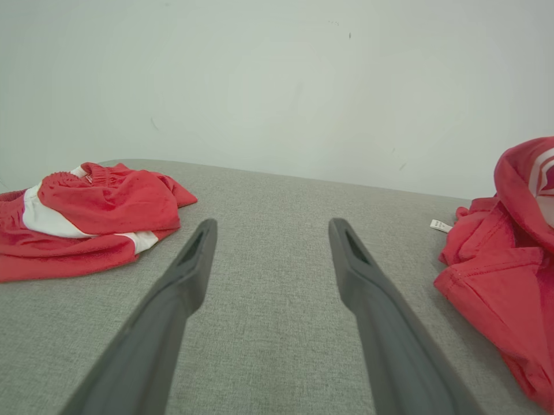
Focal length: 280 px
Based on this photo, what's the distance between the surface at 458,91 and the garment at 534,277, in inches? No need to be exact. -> 18 in.
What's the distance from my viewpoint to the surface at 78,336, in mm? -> 186 mm.
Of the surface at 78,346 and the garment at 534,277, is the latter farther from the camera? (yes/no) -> Yes.
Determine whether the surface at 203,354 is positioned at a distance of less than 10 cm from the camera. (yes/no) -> No.
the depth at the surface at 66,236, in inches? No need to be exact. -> 9 in.
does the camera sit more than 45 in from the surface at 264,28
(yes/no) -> No.
